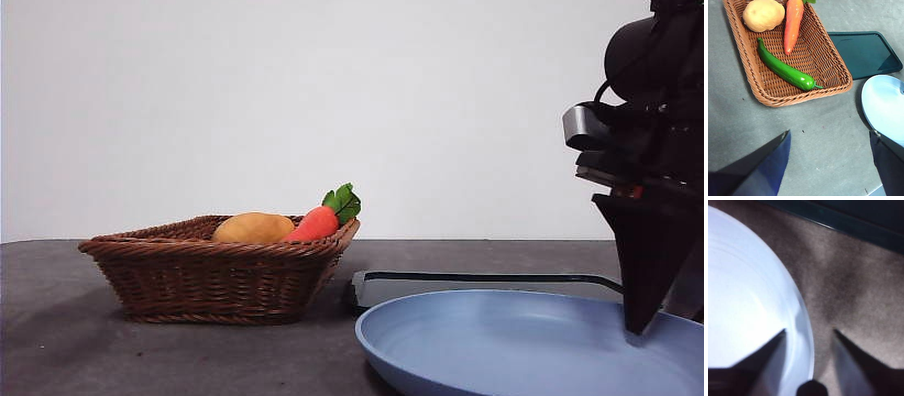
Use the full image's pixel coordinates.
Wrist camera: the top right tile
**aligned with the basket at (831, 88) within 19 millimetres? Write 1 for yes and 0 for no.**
0

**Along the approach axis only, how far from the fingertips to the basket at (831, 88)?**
8.3 inches

